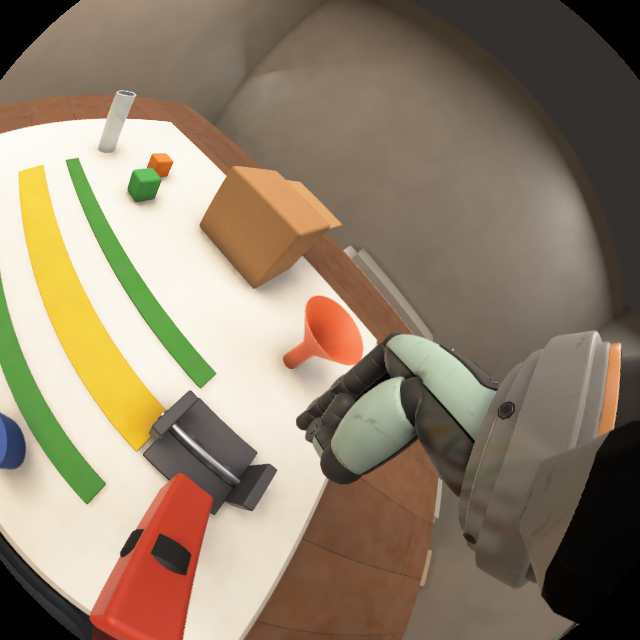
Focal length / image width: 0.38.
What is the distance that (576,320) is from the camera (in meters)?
1.21

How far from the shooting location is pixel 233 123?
1.55 meters

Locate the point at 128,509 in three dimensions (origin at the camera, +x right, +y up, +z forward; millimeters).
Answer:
(-168, -166, 115)

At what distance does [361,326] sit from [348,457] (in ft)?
1.63

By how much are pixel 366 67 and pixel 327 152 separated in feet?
2.62

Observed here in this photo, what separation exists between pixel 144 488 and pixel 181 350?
157mm

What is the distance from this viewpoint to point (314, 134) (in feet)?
4.70

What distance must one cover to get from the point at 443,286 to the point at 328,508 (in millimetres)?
1712

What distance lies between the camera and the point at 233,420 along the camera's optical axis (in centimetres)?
24.5

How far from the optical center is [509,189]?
1116 mm

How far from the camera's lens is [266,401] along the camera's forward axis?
0.29 metres

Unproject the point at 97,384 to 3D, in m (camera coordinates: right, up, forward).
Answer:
(-0.212, -0.062, 0.154)

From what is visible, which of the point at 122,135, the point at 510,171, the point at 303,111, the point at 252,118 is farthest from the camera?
the point at 252,118

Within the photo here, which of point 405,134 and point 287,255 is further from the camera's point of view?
point 405,134

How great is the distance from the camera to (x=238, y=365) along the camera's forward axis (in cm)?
29.0

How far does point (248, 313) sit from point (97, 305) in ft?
0.70

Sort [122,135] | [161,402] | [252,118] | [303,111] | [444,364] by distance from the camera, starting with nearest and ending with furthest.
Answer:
[444,364], [161,402], [122,135], [303,111], [252,118]

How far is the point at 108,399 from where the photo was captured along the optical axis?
6.16 inches

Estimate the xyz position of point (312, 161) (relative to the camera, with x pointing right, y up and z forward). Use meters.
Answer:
(-0.057, 1.194, 1.545)

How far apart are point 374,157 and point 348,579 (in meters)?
1.95

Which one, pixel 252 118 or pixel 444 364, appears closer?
pixel 444 364

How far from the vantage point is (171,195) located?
0.35 meters

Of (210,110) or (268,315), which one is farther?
(210,110)
